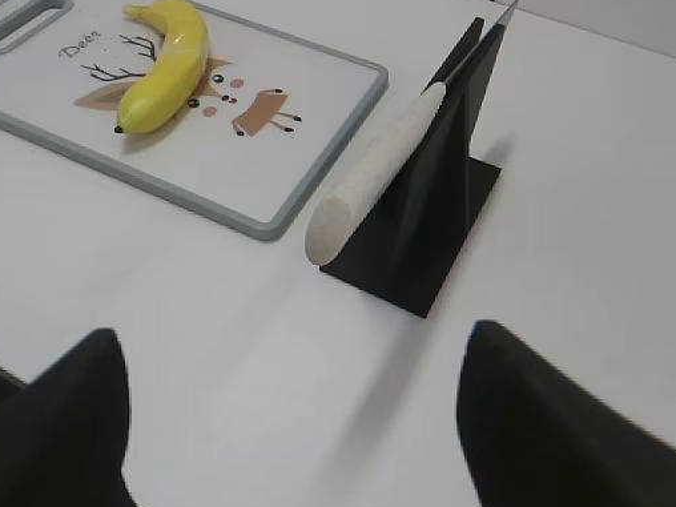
My fingers vs the black stand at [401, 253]: how far apart, left to right? 7.1 cm right.
Work out how far the black stand is from the camera's viewpoint. 41.8 cm.
